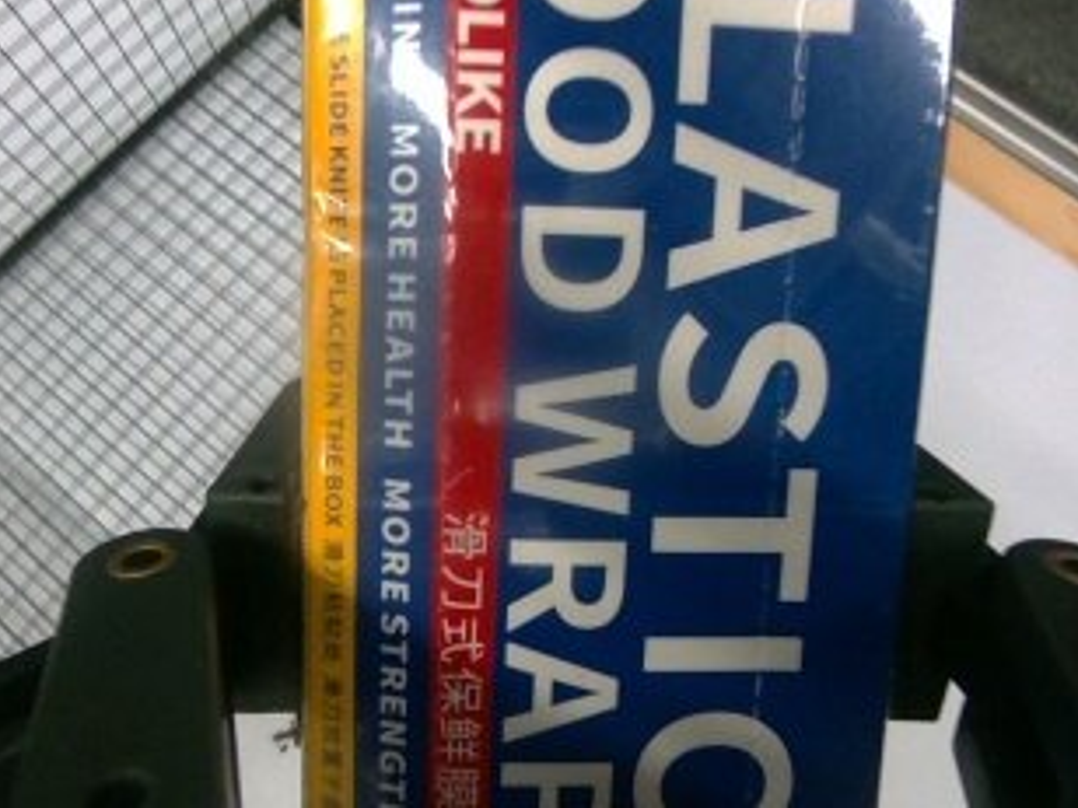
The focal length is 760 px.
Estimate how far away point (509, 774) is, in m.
0.066
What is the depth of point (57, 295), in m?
0.334
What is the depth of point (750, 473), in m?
0.063
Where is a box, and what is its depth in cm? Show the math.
Position in the image: (624, 152)
Endpoints: (306, 388), (915, 388)
Size in pixels = 915 - 306 = 609 px
Physical size: about 5.1 cm
Depth = focal length * physical size / size in pixels = 760 * 5.1 / 609 = 6.4 cm
